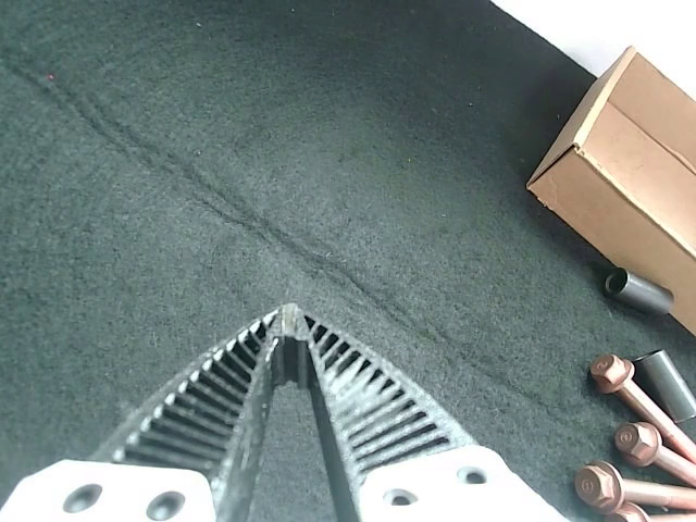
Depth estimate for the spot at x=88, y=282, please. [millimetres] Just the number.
179

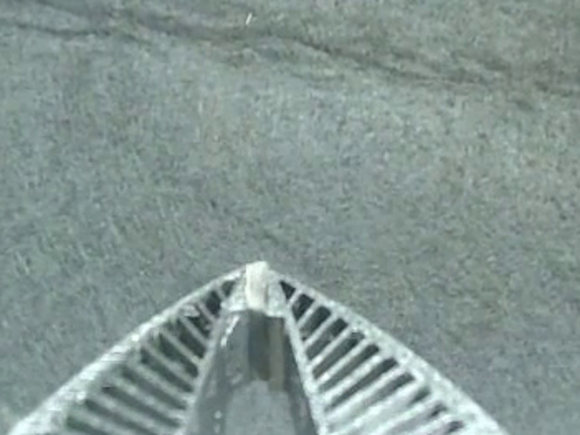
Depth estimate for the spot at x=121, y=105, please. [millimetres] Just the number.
192

